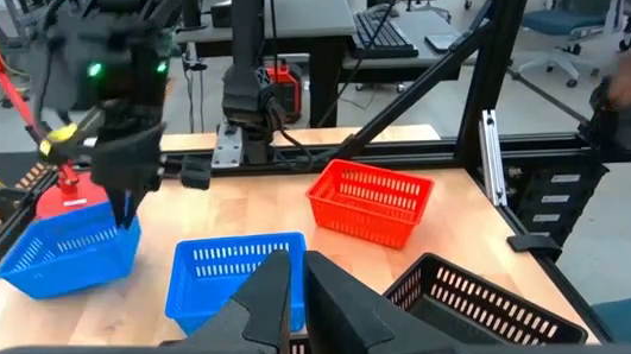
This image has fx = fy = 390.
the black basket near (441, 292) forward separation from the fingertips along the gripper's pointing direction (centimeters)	27
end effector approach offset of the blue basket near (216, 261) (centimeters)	33
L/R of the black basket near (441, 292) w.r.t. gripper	right
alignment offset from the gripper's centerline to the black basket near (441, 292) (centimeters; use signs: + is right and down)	(19, 18)
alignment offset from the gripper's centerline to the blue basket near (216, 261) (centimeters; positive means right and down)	(-7, 17)
